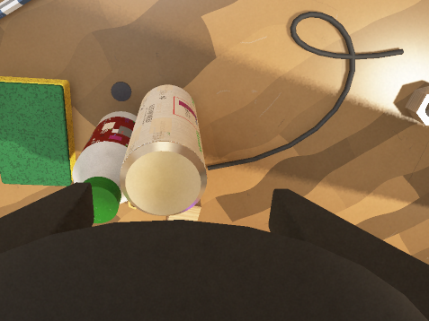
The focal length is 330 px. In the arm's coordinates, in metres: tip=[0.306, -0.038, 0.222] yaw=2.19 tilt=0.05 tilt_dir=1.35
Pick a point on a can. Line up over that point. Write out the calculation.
Can: at (165, 155)
Going straight down, the gripper lands at: (177, 71)
Error right in the image ≈ -0.009 m
Error up in the image ≈ -0.017 m
Image right, in the arm's axes = (cos(yaw), sin(yaw)) = (cos(2.19), sin(2.19)) = (-0.580, 0.814)
Image up, in the arm's axes = (-sin(yaw), cos(yaw)) = (-0.814, -0.580)
Move = error right · image right + error up · image up = -0.009 · (-0.580, 0.814) + (-0.017) · (-0.814, -0.580) = (0.019, 0.003) m
Target = tip + move = (0.306, -0.038) + (0.019, 0.003) = (0.325, -0.035) m
Distance to move = √(0.019² + 0.003²) = 0.019 m
Lined up already (within 0.02 m)? 0.019 < 0.02, so yes
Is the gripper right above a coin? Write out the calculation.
Coin: at (120, 92)
Going straight down, the gripper lands at: (177, 71)
Error right in the image ≈ -0.053 m
Error up in the image ≈ -0.020 m
Image right, in the arm's axes = (cos(yaw), sin(yaw)) = (cos(2.19), sin(2.19)) = (-0.580, 0.814)
Image up, in the arm's axes = (-sin(yaw), cos(yaw)) = (-0.814, -0.580)
Move = error right · image right + error up · image up = -0.053 · (-0.580, 0.814) + (-0.020) · (-0.814, -0.580) = (0.047, -0.032) m
Target = tip + move = (0.306, -0.038) + (0.047, -0.032) = (0.353, -0.070) m
Distance to move = √(0.047² + (-0.032)²) = 0.057 m
Lined up (within 0.02 m)? 0.057 ≥ 0.02, so no
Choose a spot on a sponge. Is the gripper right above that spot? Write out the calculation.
Sponge: at (31, 129)
Going straight down, the gripper lands at: (177, 71)
Error right in the image ≈ -0.132 m
Error up in the image ≈ -0.049 m
Image right, in the arm's axes = (cos(yaw), sin(yaw)) = (cos(2.19), sin(2.19)) = (-0.580, 0.814)
Image up, in the arm's axes = (-sin(yaw), cos(yaw)) = (-0.814, -0.580)
Move = error right · image right + error up · image up = -0.132 · (-0.580, 0.814) + (-0.049) · (-0.814, -0.580) = (0.116, -0.079) m
Target = tip + move = (0.306, -0.038) + (0.116, -0.079) = (0.422, -0.117) m
Distance to move = √(0.116² + (-0.079)²) = 0.140 m
Lined up (within 0.02 m)? 0.140 ≥ 0.02, so no
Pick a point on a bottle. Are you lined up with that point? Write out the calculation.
Bottle: at (105, 163)
Going straight down, the gripper lands at: (177, 71)
Error right in the image ≈ -0.052 m
Error up in the image ≈ -0.046 m
Image right, in the arm's axes = (cos(yaw), sin(yaw)) = (cos(2.19), sin(2.19)) = (-0.580, 0.814)
Image up, in the arm's axes = (-sin(yaw), cos(yaw)) = (-0.814, -0.580)
Move = error right · image right + error up · image up = -0.052 · (-0.580, 0.814) + (-0.046) · (-0.814, -0.580) = (0.068, -0.016) m
Target = tip + move = (0.306, -0.038) + (0.068, -0.016) = (0.374, -0.054) m
Distance to move = √(0.068² + (-0.016)²) = 0.070 m
Lined up (within 0.02 m)? 0.070 ≥ 0.02, so no
